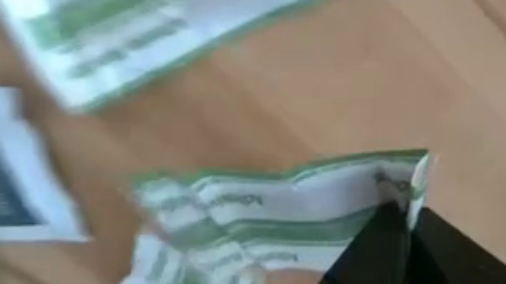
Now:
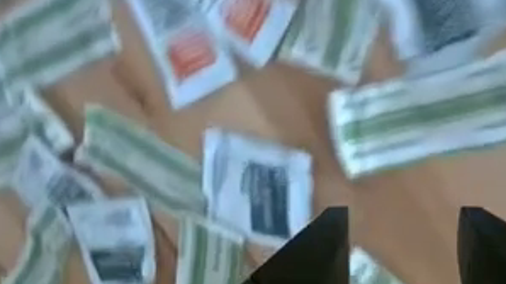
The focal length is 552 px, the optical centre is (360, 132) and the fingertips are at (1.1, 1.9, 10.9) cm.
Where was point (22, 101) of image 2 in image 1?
out of view
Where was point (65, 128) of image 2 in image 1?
out of view
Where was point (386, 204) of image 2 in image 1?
[165, 138]
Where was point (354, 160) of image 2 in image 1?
[76, 79]
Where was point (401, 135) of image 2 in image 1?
[146, 20]
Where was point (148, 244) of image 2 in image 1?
out of view
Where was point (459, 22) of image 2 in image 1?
out of view
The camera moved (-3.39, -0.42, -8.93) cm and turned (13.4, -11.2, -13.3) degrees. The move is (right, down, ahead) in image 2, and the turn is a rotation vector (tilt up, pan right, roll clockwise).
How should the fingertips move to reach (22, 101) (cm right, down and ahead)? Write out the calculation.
In image 1: out of view, so can't triangulate
Estimated depth ≈ 28.1 cm
Right of the camera ≈ -17.4 cm
Down from the camera ≈ -1.6 cm
From the fingertips = (right, down, depth) - fingertips = (-17.4, -1.6, 28.1) - (1.1, 1.9, 10.9) = (-18.5, -3.5, 17.2) cm
Would the fingertips close on that exact spot? no
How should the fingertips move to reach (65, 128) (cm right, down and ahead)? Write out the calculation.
In image 1: out of view, so can't triangulate
Estimated depth ≈ 27.6 cm
Right of the camera ≈ -14.9 cm
Down from the camera ≈ -0.2 cm
From the fingertips = (right, down, depth) - fingertips = (-14.9, -0.2, 27.6) - (1.1, 1.9, 10.9) = (-16.0, -2.1, 16.7) cm
Would the fingertips close on that exact spot? no
